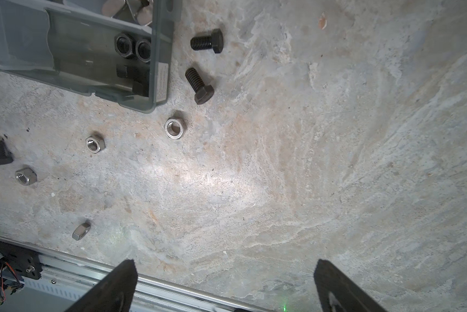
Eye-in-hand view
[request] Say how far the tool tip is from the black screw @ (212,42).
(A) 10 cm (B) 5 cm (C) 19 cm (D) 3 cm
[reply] C
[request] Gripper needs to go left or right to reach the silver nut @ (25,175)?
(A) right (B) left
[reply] B
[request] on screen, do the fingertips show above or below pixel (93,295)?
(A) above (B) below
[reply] A
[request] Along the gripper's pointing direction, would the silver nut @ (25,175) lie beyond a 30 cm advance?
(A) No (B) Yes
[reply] A
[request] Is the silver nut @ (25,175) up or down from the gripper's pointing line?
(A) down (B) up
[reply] A
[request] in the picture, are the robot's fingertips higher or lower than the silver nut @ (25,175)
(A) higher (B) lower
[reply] B
